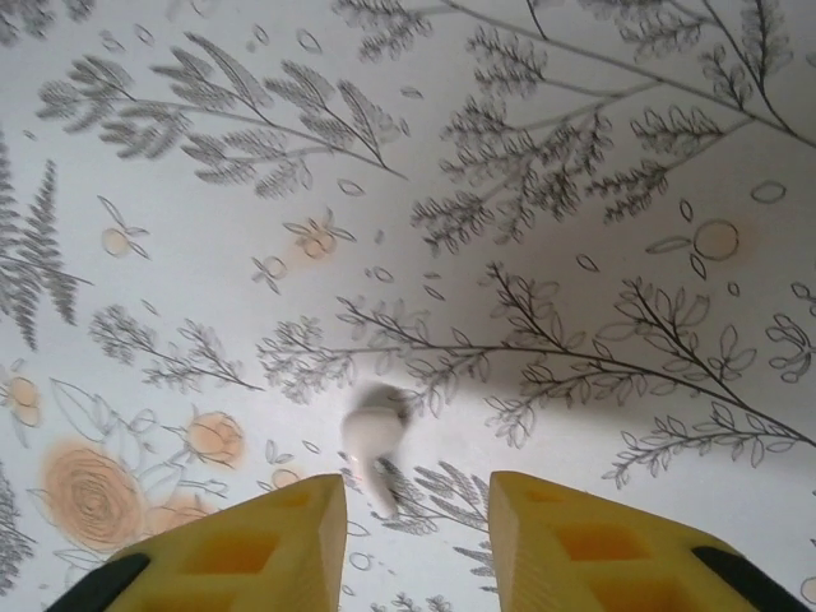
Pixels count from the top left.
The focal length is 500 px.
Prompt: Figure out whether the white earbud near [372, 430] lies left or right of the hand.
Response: Left.

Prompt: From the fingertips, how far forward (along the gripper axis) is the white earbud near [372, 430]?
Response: Around 4.1 cm.

